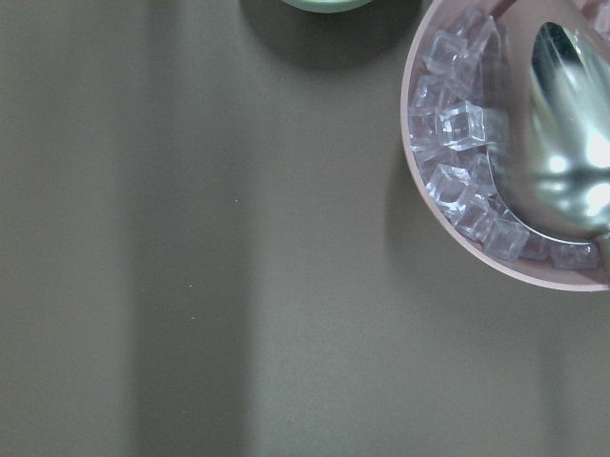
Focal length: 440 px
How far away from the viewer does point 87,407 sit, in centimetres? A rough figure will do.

35

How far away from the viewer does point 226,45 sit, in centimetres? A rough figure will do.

33

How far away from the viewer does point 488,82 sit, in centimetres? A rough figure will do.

28

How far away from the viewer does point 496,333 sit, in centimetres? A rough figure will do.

34

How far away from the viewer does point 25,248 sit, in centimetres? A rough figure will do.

35

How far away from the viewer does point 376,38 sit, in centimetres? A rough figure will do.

33

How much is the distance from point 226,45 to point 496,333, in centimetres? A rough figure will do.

30

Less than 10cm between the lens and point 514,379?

No

